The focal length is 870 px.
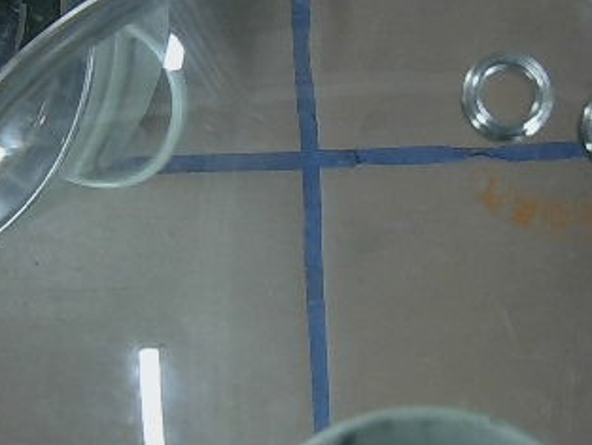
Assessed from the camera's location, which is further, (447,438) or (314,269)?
(314,269)

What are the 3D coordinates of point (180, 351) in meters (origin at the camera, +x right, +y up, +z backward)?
(-0.067, -0.075, -0.517)

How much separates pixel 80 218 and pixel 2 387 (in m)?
0.101

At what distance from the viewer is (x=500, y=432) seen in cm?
15.9

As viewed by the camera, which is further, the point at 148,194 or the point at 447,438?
the point at 148,194

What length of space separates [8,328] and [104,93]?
23.2 centimetres

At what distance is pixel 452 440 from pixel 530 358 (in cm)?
37.1

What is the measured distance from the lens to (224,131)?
48.3 centimetres

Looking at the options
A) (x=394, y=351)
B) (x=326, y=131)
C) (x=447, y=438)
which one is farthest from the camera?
(x=394, y=351)

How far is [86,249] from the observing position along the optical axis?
1.655ft

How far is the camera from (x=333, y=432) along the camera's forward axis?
16.6 cm

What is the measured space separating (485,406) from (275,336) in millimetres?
134

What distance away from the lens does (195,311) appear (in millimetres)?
515

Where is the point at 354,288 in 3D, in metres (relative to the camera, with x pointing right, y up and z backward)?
(0.034, -0.039, -0.507)

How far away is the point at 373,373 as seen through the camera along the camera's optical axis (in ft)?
1.711

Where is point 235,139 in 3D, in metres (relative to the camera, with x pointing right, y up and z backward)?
(-0.033, 0.046, -0.485)

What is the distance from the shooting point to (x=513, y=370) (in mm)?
513

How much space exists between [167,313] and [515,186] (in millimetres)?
213

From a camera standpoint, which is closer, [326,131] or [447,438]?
[447,438]

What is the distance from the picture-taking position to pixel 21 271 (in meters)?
0.501

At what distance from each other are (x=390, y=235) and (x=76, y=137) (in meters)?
0.223

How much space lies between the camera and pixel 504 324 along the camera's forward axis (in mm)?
506

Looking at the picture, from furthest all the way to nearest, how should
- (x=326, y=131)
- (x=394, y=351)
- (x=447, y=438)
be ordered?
1. (x=394, y=351)
2. (x=326, y=131)
3. (x=447, y=438)
